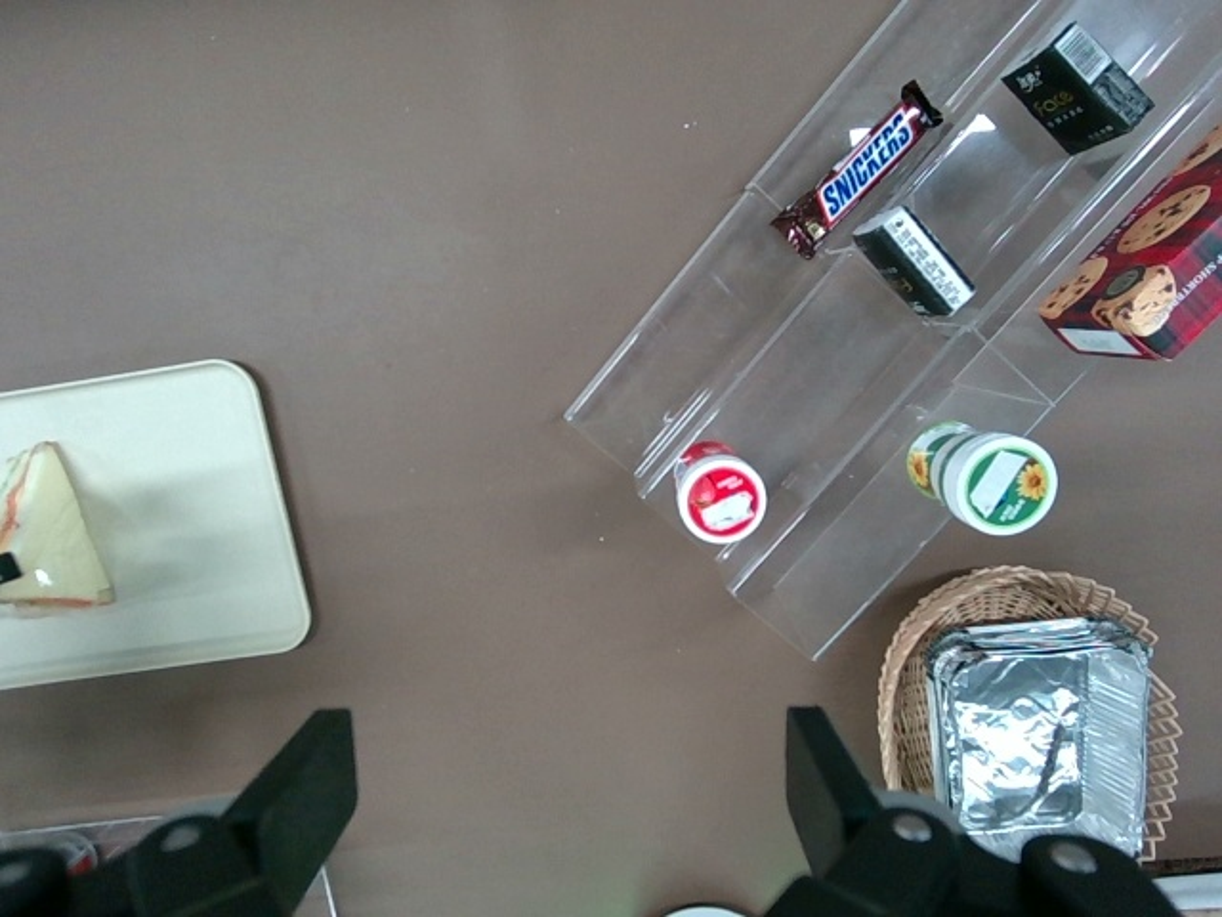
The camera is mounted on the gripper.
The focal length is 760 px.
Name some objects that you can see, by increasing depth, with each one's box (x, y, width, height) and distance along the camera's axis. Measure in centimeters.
- white plastic container: [909, 424, 149, 113]; 39.0 cm
- white plastic container: [674, 441, 94, 103]; 41.3 cm
- small black box: [853, 206, 121, 111]; 43.0 cm
- chocolate bar: [771, 80, 170, 180]; 50.7 cm
- clear acrylic tray: [565, 0, 657, 657]; 60.4 cm
- round wicker basket: [878, 567, 304, 295]; 62.4 cm
- white rectangular plate: [0, 361, 311, 327]; 63.1 cm

